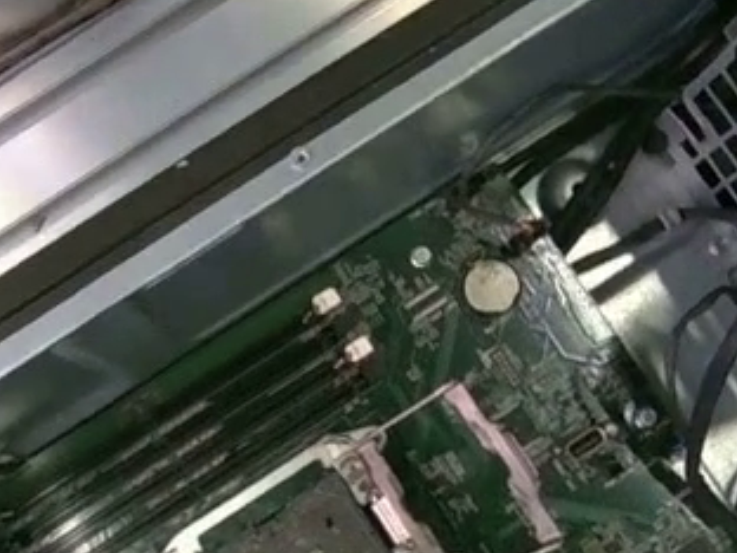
- the spot at pixel [589, 36] or the spot at pixel [636, 154] in front: The spot at pixel [589, 36]
- the cpu cover at pixel [490, 469] distance from viewpoint: 34 centimetres
- the spot at pixel [412, 350] observed depth: 35 centimetres
- the spot at pixel [334, 313] depth: 34 centimetres
- the cpu cover at pixel [490, 469] to the spot at pixel [334, 313] dist: 8 centimetres
- depth at the spot at pixel [655, 289]: 37 centimetres
- distance between the spot at pixel [636, 154] and the spot at pixel [589, 36]: 11 centimetres
- distance the spot at pixel [655, 289] to the spot at pixel [707, 521]: 9 centimetres
